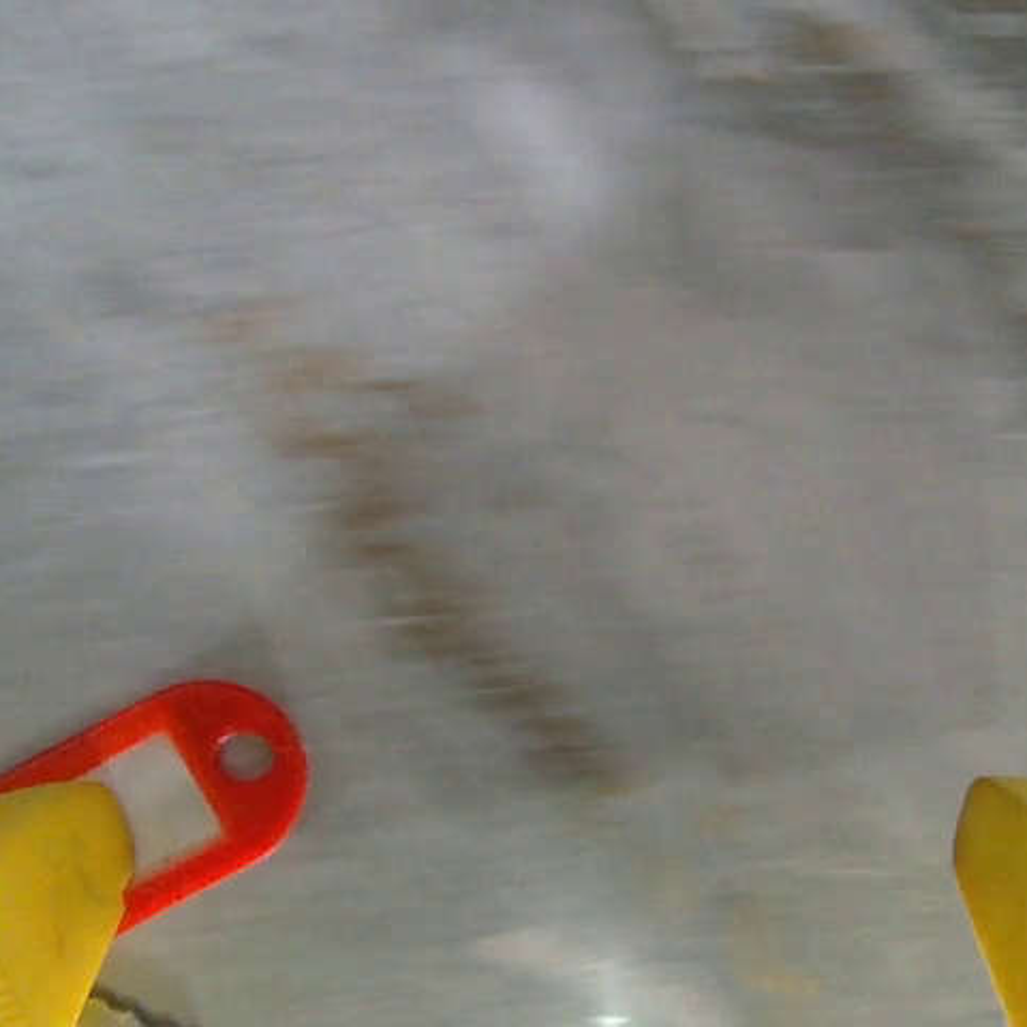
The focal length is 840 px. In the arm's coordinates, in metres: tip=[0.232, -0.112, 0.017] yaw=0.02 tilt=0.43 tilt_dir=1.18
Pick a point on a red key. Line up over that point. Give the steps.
Red key: at (187, 788)
Where the gripper would land: (524, 809)
Error right in the image ~ -0.038 m
Error up in the image ~ 0.004 m
Image right, in the arm's axes = (cos(yaw), sin(yaw)) = (cos(0.02), sin(0.02)) = (1.000, 0.020)
Image up, in the arm's axes = (-sin(yaw), cos(yaw)) = (-0.020, 1.000)
Move = error right * image right + error up * image up = -0.038 * (1.000, 0.020) + 0.004 * (-0.020, 1.000) = (-0.038, 0.003) m
Target = tip + move = (0.232, -0.112) + (-0.038, 0.003) = (0.194, -0.109) m
Length of the move = sqrt((-0.038)**2 + 0.003**2) = 0.038 m
Already lined up (within 0.02 m)? 0.038 >= 0.02, so no
